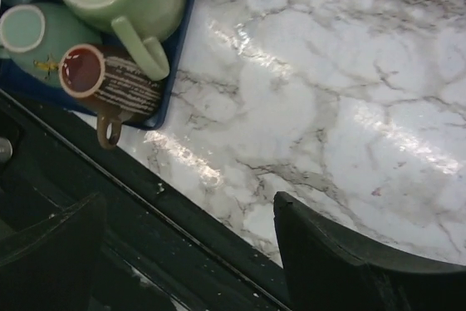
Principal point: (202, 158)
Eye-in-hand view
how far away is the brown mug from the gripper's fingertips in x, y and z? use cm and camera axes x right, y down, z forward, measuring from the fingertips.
(-7.0, -8.1, 9.8)
